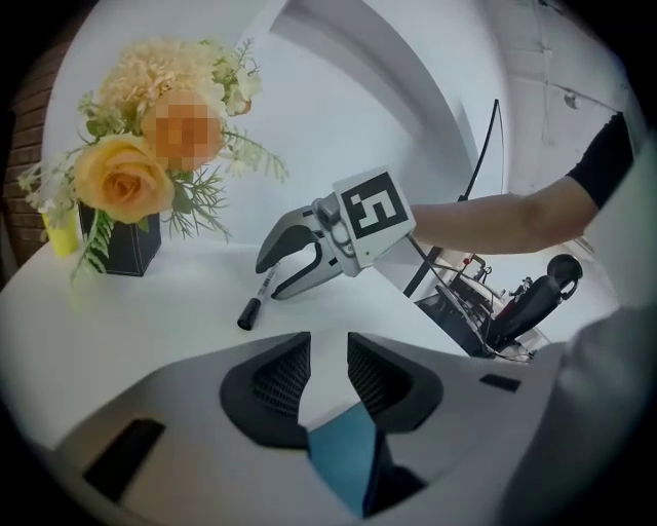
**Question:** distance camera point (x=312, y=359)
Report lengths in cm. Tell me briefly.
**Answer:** Looking through the camera, point (x=312, y=359) is about 15.7 cm away.

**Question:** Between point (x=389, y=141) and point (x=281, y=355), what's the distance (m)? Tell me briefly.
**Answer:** The distance of point (x=389, y=141) from point (x=281, y=355) is about 0.760 m.

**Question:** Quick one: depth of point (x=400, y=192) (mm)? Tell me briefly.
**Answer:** Along the camera's viewing axis, point (x=400, y=192) is 128 mm out.

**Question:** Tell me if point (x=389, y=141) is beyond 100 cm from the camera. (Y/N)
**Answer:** N

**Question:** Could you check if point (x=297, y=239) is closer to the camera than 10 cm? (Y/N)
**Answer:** N

